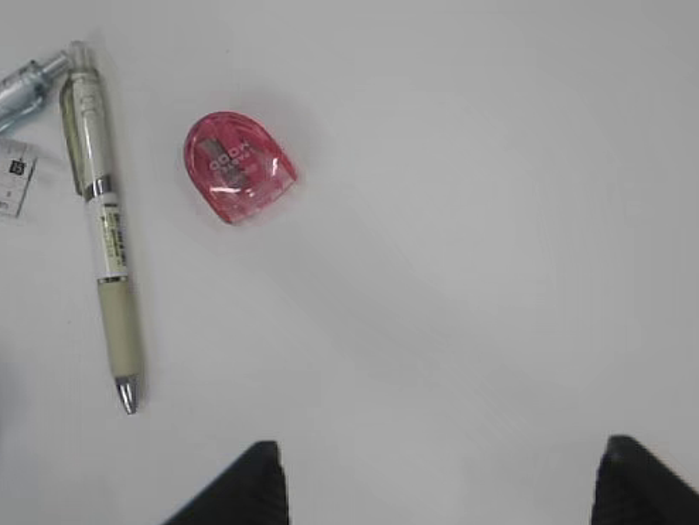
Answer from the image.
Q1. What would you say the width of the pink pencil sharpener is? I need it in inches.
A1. About 1.4 inches.

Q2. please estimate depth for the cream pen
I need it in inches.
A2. About 10.9 inches.

